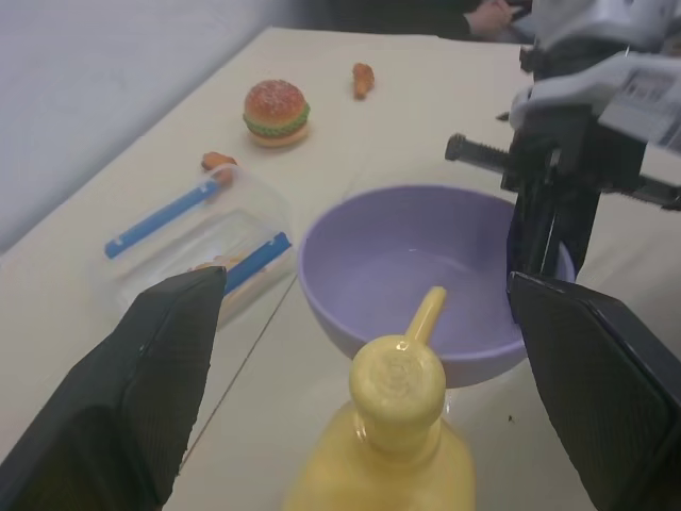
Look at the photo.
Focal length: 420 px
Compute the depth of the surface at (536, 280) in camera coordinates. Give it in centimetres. 9.0 cm
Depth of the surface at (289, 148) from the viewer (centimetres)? 59.6 cm
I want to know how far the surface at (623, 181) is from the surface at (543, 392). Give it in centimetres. 15.7 cm
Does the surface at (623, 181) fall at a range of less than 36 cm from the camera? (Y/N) Y
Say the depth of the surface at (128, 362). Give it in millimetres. 60 mm
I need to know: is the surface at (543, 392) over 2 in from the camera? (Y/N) Y
